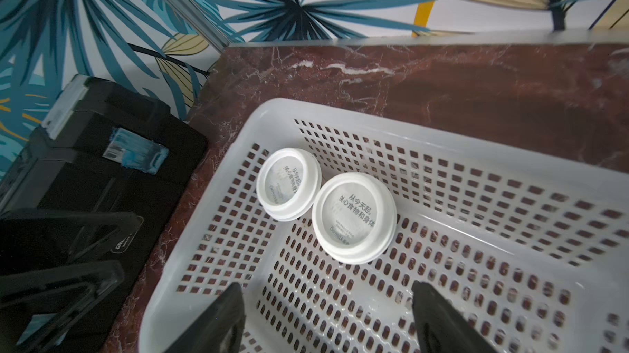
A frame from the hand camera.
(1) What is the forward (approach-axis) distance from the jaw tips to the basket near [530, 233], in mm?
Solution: About 70 mm along the axis.
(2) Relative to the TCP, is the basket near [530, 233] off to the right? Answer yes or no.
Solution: Yes
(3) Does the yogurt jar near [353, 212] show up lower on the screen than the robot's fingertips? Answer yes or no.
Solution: No.
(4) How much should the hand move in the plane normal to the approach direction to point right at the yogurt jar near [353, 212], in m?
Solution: You'd move 0.022 m right and 0.034 m down.
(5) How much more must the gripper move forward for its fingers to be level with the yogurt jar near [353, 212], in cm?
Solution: That'd be 9.5 cm.
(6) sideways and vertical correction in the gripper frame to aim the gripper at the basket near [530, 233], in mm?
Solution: You'd move 150 mm right and 33 mm down.
